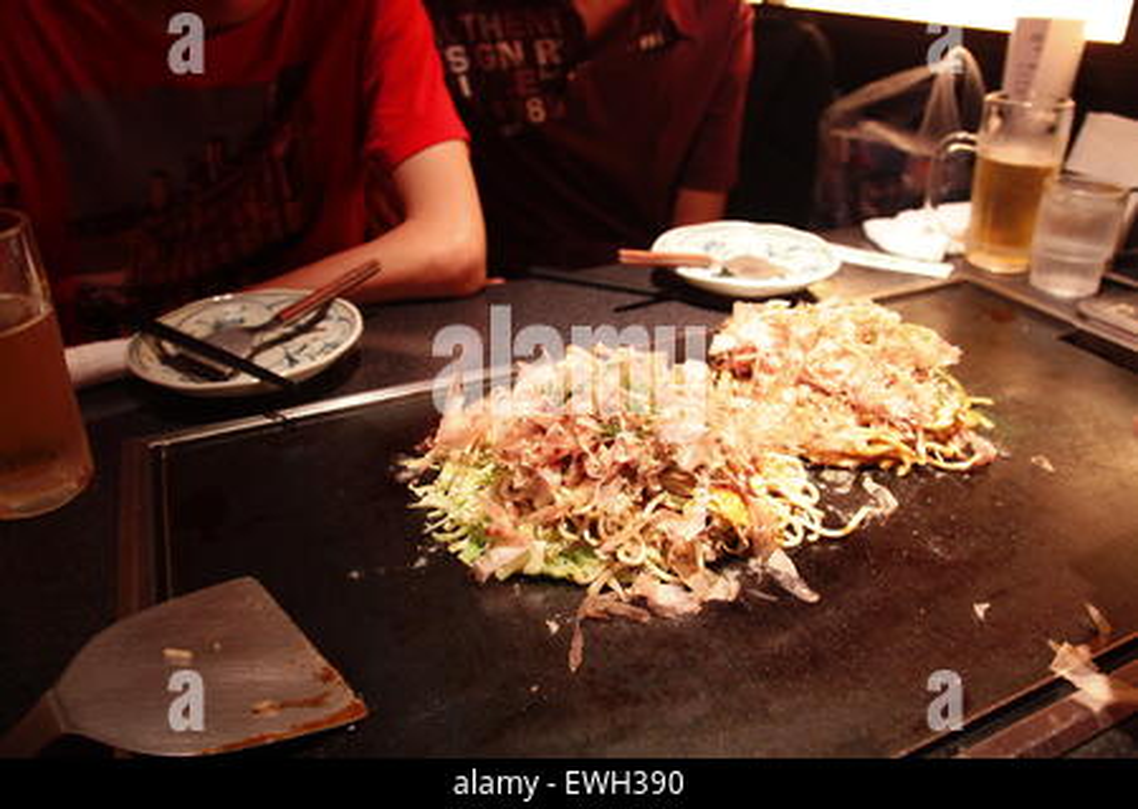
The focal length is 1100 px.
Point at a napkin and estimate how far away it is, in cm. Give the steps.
Pixel: (921, 231)
Edge pixels: (868, 236), (967, 226)
Size in the image = √((967 − 868)² + (236 − 226)²) = 100 px
True size ≈ 8.9 cm
Depth = focal length × true size / size in the image = 1100 × 8.9 / 100 = 97.9 cm
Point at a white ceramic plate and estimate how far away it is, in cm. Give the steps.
Pixel: (271, 357)
Edge pixels: (127, 357), (362, 329)
Size in the image = √((362 − 127)² + (357 − 329)²) = 237 px
True size ≈ 16.5 cm
Depth = focal length × true size / size in the image = 1100 × 16.5 / 237 = 76.6 cm
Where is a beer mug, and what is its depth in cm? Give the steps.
Pixel: (1007, 175)
Edge pixels: (982, 266), (1027, 99)
Size in the image = √((1027 − 982)² + (266 − 99)²) = 173 px
True size ≈ 14.5 cm
Depth = focal length × true size / size in the image = 1100 × 14.5 / 173 = 92.2 cm
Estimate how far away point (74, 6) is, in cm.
87.5
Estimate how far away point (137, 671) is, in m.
0.522
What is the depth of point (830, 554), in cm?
62.0
